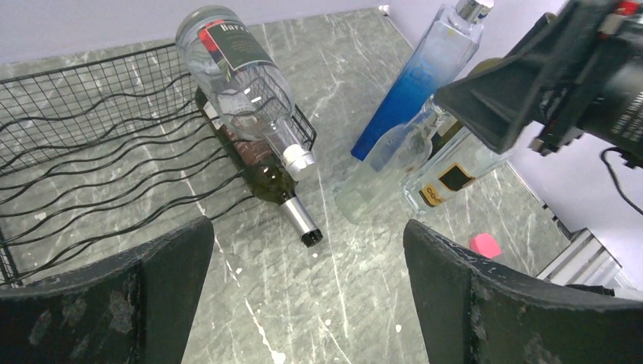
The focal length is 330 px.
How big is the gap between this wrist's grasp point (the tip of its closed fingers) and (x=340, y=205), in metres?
0.387

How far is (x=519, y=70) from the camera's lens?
8.46 inches

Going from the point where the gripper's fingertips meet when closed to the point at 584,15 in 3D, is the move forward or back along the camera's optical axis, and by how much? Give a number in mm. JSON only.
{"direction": "forward", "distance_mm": 23}

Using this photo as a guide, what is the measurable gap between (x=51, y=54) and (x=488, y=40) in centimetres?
82.0

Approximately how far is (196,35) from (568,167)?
0.718 meters

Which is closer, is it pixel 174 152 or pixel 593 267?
pixel 174 152

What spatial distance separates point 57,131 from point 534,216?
84.3cm

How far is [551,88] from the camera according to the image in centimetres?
19.5

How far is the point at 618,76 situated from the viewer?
0.620 feet

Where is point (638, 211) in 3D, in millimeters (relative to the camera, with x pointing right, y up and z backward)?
(580, -51, -590)

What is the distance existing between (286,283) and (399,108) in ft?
0.968

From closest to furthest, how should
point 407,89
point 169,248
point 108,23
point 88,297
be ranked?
point 88,297 < point 169,248 < point 407,89 < point 108,23

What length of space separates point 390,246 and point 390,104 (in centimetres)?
22.4

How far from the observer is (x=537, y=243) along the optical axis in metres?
0.622

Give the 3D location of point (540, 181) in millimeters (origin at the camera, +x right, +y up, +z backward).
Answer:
(483, 6, -714)

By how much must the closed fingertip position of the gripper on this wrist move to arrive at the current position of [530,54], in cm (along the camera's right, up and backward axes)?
(13.7, 9.8, -5.3)

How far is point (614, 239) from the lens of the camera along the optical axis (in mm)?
638

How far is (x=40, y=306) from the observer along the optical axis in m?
0.055

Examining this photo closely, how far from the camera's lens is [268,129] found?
1.223 feet

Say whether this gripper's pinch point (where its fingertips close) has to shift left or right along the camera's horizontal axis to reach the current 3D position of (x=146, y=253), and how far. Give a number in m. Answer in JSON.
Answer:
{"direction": "left", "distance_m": 0.045}

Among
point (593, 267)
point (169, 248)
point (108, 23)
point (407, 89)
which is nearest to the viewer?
point (169, 248)

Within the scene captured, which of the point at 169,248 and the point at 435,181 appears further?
the point at 435,181

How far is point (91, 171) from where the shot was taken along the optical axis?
0.457m

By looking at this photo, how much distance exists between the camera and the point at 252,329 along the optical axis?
16.63 inches

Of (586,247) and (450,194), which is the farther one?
(586,247)

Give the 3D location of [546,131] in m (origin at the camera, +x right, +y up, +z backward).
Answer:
(0.152, 0.035, -0.218)

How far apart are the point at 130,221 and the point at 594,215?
836 mm
